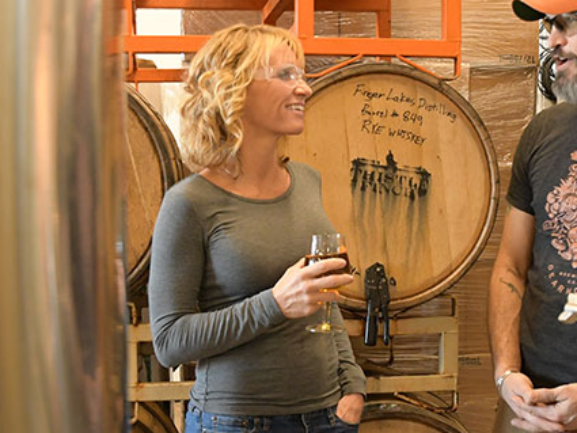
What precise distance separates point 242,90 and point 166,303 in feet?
1.80

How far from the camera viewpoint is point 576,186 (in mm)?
2360

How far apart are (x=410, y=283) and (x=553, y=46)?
0.91 metres

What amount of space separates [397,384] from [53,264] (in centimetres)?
284

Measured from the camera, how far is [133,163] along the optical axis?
2.97m

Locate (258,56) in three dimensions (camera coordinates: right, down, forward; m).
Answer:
(-0.07, -0.39, 2.35)

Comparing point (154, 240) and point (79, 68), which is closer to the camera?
point (79, 68)

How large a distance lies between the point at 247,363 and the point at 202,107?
63cm

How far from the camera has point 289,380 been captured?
2.23m

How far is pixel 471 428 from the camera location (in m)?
3.68

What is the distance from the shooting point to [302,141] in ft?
9.76

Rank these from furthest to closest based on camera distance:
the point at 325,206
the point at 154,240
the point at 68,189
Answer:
the point at 325,206
the point at 154,240
the point at 68,189

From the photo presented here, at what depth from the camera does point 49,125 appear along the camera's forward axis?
11.7 inches

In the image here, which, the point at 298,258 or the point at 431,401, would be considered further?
the point at 431,401

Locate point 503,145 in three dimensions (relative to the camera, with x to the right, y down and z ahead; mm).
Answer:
(847, -278, 3722)

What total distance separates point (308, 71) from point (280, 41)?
49.0 inches

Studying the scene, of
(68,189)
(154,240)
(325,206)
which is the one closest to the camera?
(68,189)

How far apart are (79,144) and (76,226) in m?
0.03

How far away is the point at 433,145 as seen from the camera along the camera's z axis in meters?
3.08

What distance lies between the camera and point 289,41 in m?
2.42

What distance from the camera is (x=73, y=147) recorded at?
0.31 meters

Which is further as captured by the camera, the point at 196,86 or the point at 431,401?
the point at 431,401

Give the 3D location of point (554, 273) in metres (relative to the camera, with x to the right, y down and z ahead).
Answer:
(0.68, 0.15, 2.40)
